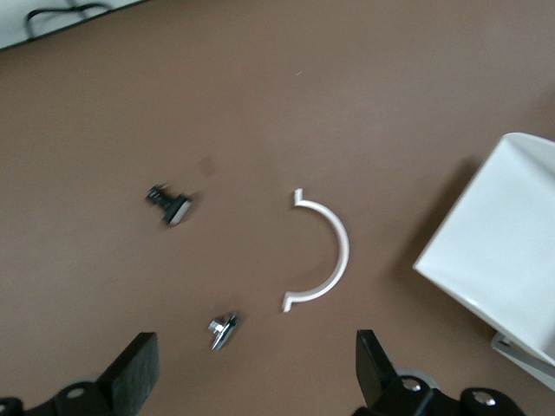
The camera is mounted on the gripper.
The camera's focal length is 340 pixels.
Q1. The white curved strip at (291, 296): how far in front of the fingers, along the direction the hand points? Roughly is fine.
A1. That'd be 14 in.

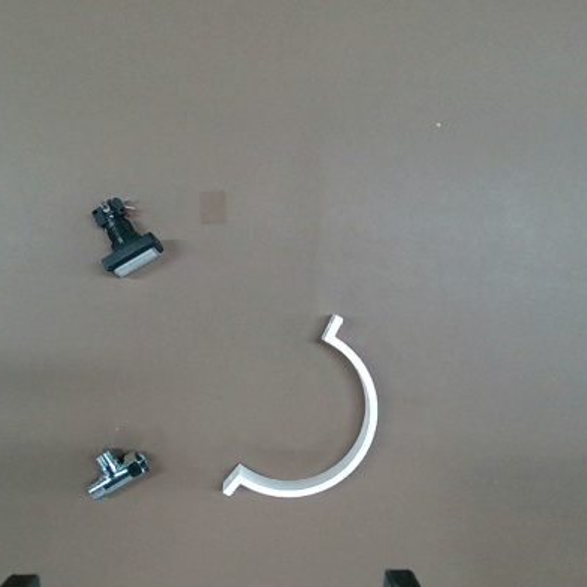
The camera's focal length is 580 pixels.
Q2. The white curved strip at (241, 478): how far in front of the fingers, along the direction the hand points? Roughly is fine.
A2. That'd be 15 in.

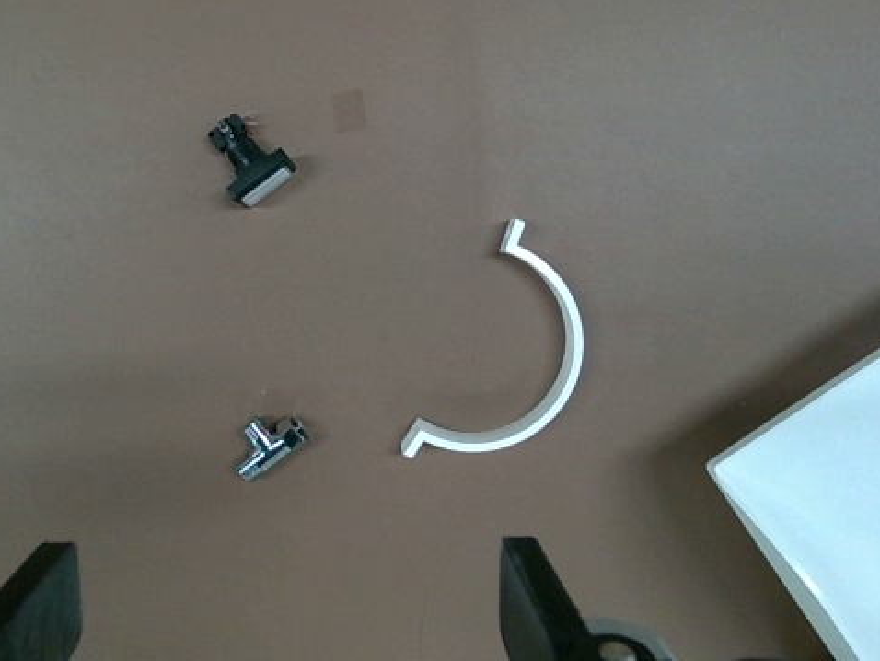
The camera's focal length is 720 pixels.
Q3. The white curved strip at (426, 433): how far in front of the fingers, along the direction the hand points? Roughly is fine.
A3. That'd be 14 in.

